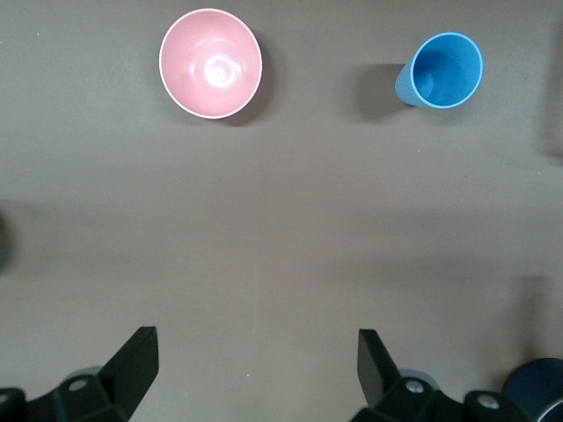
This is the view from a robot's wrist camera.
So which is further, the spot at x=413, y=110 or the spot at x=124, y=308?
the spot at x=124, y=308
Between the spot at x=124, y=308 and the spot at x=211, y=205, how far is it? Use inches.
9.5 in
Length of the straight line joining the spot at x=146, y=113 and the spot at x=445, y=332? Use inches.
23.7 in
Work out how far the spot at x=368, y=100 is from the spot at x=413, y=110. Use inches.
2.8 in
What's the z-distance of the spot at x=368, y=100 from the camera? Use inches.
19.8 in
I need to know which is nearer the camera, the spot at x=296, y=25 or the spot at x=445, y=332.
the spot at x=296, y=25
